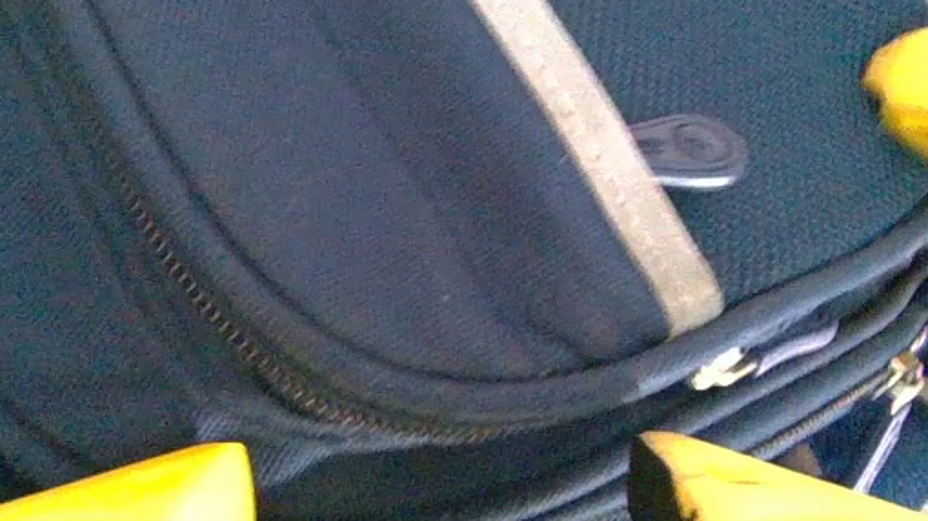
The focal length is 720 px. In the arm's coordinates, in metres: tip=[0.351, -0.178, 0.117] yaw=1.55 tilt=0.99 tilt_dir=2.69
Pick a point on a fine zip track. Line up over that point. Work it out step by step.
Fine zip track: pixel (213, 306)
Going straight down, the gripper lands at: (376, 480)
Gap right in the image ≈ -0.027 m
Gap up in the image ≈ 0.022 m
Image right, in the arm's axes = (cos(yaw), sin(yaw)) = (cos(1.55), sin(1.55)) = (0.021, 1.000)
Image up, in the arm's axes = (-sin(yaw), cos(yaw)) = (-1.000, 0.021)
Move = gap right * image right + gap up * image up = -0.027 * (0.021, 1.000) + 0.022 * (-1.000, 0.021) = (-0.023, -0.027) m
Target = tip + move = (0.351, -0.178) + (-0.023, -0.027) = (0.328, -0.205) m
Length of the move = sqrt((-0.023)^2 + (-0.027)^2) = 0.035 m
Lined up to begin with (within 0.02 m)? 0.035 >= 0.02, so no
